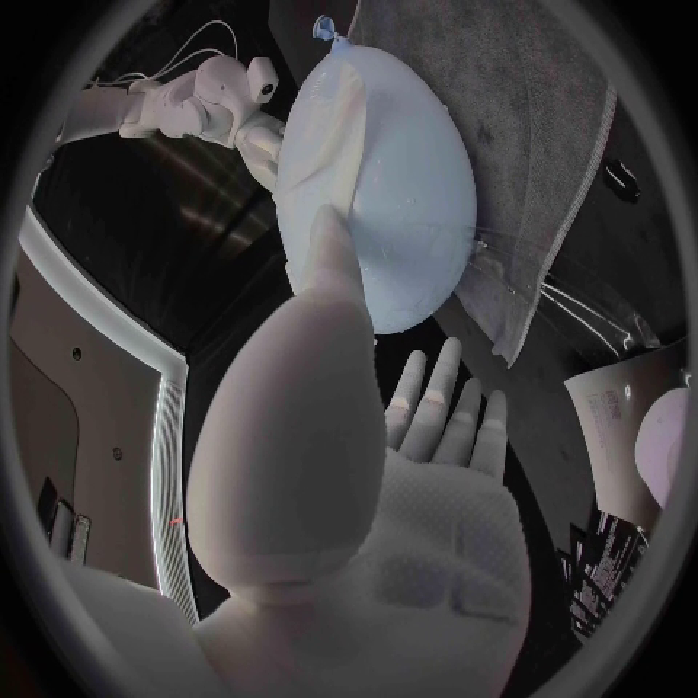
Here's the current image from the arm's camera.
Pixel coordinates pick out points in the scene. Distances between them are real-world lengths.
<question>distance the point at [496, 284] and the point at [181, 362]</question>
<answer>1.806 metres.</answer>
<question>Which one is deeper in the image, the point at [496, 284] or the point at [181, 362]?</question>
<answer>The point at [181, 362].</answer>
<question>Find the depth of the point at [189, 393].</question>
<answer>1.163 metres.</answer>
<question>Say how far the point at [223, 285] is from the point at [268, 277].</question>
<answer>0.343 metres.</answer>
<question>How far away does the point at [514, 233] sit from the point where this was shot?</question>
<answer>0.116 metres.</answer>
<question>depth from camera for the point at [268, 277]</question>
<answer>1.138 metres.</answer>
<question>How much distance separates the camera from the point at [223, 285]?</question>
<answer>1.138 metres.</answer>
